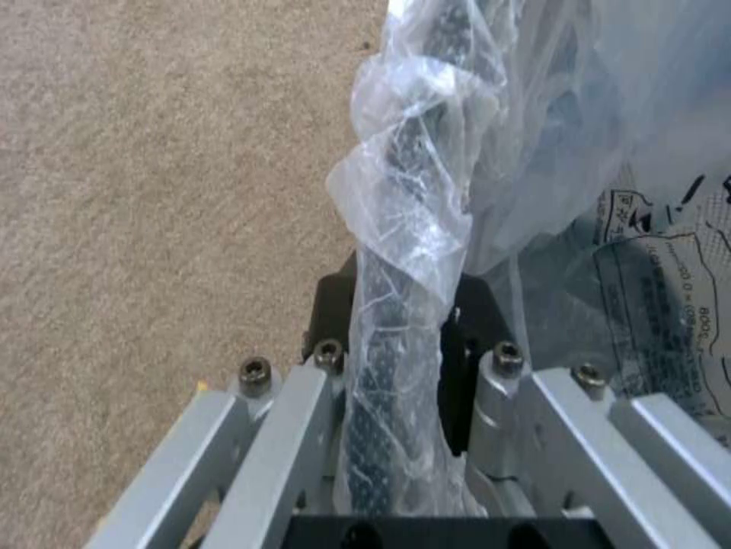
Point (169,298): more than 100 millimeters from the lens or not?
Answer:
Yes.
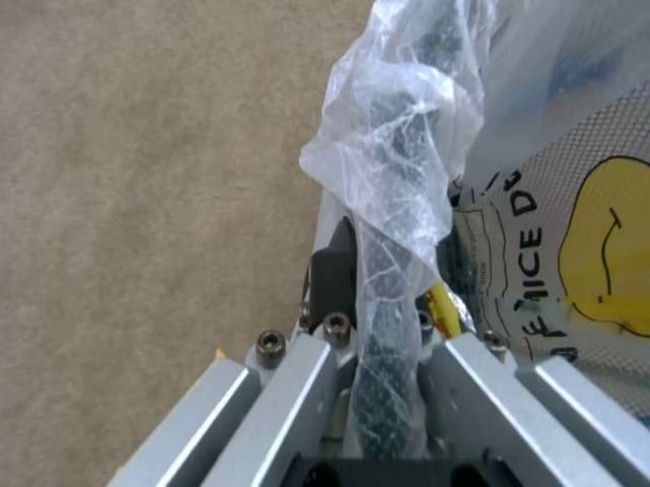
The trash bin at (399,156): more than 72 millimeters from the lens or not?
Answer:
Yes.
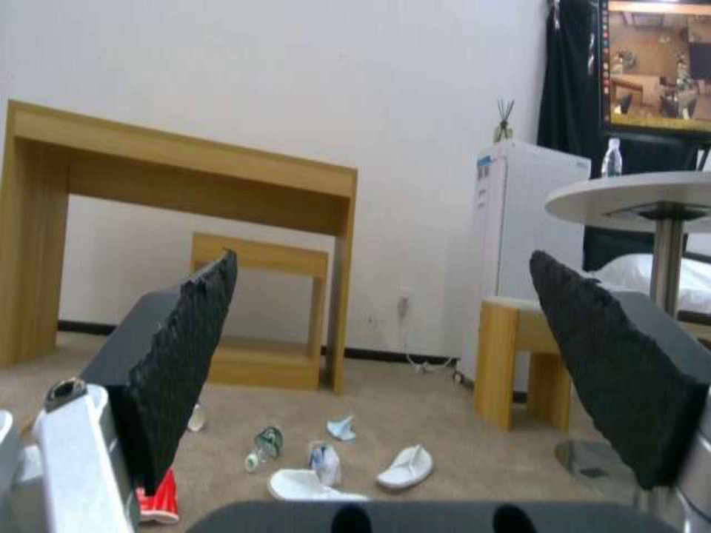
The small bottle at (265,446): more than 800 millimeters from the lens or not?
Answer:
Yes.
